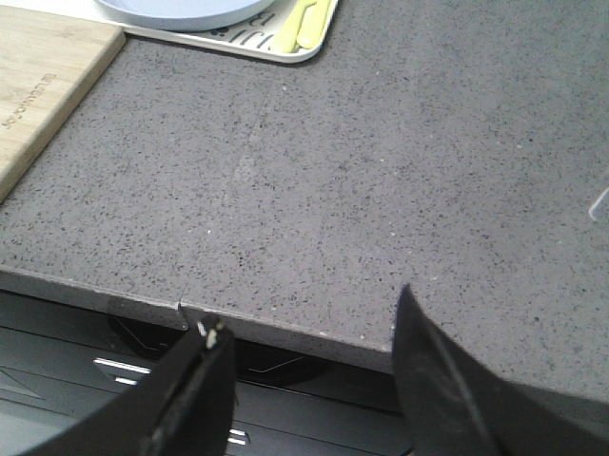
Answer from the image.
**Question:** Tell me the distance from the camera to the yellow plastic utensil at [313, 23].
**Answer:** Roughly 18.9 inches.

